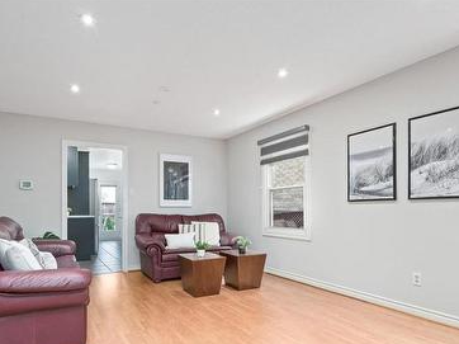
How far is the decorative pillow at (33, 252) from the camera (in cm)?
274.4
